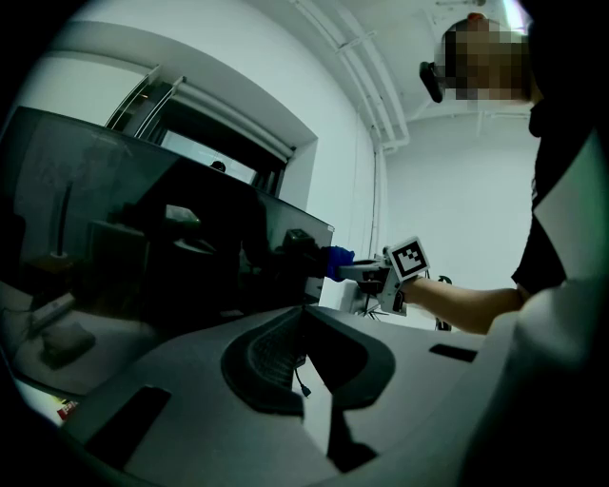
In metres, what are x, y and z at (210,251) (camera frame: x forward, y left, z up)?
(0.156, 0.111, -0.015)

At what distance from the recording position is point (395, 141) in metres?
1.39

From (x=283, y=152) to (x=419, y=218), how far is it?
165.4cm

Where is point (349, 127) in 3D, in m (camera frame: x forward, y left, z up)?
(1.015, -0.405, 0.959)

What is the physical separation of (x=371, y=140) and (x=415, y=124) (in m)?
1.00

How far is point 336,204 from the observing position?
845 mm

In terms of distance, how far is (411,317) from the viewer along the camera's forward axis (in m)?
1.02

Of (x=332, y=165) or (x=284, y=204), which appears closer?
(x=284, y=204)

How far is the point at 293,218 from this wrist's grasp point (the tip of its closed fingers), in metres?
0.17

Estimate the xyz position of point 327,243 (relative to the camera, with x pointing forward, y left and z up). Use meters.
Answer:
(0.331, -0.059, -0.010)

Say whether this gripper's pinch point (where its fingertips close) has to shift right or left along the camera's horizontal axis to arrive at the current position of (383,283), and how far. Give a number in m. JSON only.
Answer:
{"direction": "right", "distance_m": 0.157}

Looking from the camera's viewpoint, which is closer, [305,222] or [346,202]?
[305,222]

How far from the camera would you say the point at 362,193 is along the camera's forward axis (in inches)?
46.98

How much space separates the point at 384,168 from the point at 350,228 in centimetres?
126.5

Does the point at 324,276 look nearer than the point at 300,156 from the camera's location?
Yes

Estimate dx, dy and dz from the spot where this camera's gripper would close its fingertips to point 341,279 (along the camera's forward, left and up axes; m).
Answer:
(0.216, -0.083, -0.040)

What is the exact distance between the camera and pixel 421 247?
21.4 centimetres

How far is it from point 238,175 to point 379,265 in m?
0.86

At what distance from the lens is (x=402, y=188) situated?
157.7cm

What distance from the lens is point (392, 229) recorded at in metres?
1.60

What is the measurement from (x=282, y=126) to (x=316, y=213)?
0.49 m

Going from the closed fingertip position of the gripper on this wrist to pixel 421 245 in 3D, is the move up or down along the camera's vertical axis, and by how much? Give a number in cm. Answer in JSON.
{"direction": "up", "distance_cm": 4.2}

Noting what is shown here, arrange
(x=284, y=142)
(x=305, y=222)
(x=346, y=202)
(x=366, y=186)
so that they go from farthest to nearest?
(x=366, y=186)
(x=346, y=202)
(x=284, y=142)
(x=305, y=222)

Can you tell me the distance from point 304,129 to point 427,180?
173.6 cm

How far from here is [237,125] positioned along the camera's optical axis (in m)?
0.55

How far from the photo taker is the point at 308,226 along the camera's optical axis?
0.918ft

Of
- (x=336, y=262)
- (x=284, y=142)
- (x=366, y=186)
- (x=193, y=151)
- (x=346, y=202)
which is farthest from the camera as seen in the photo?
(x=366, y=186)
